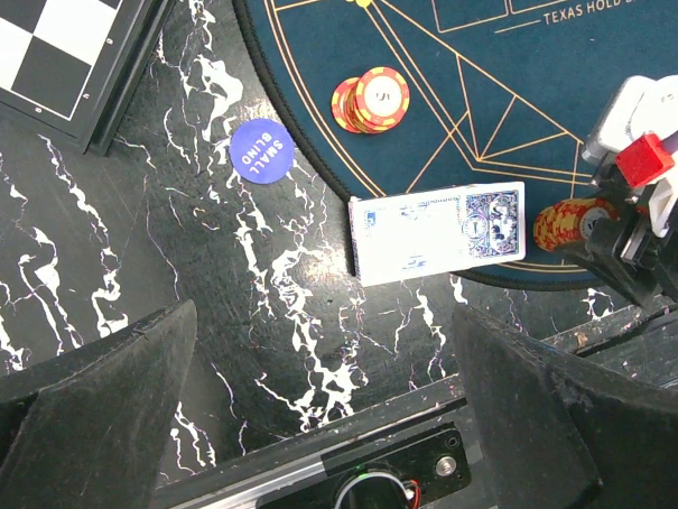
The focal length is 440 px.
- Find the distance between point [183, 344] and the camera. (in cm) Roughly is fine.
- 14 cm
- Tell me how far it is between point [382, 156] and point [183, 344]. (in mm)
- 249 mm
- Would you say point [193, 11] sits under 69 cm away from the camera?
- Yes
